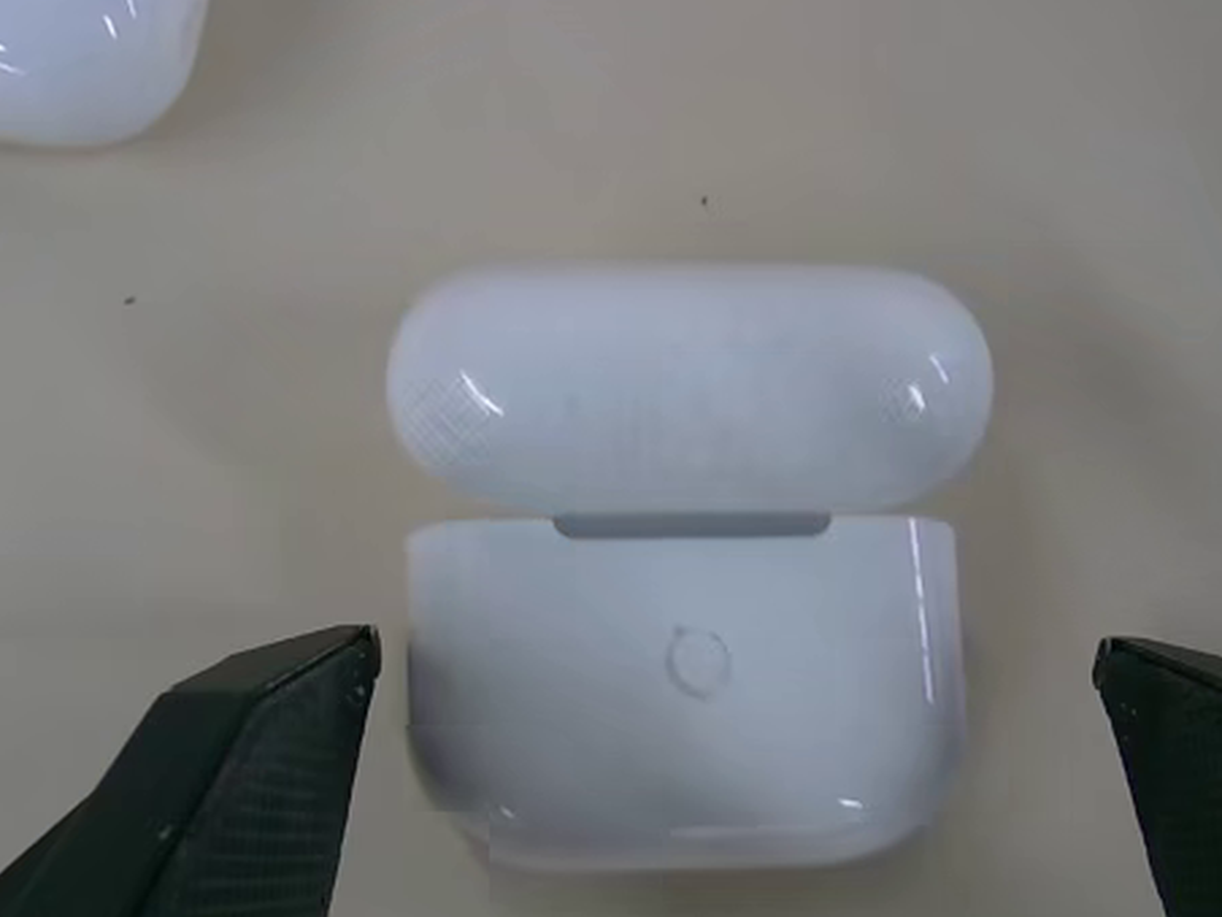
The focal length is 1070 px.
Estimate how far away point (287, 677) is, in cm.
7.7
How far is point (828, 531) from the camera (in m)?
0.094
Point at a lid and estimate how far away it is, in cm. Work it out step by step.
Position in the image: (558, 390)
Opposite edges: (390, 390), (990, 390)
Apparent size = 990 - 390 = 600 px
Actual size ≈ 4.7 cm
Depth = focal length · actual size / apparent size = 1070 · 4.7 / 600 = 8.4 cm
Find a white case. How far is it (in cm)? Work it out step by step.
Position in the image: (677, 674)
Opposite edges: (688, 266), (699, 866)
Apparent size = √((699 - 688)² + (866 - 266)²) = 600 px
Actual size ≈ 4.9 cm
Depth = focal length · actual size / apparent size = 1070 · 4.9 / 600 = 8.7 cm
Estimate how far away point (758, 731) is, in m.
0.090
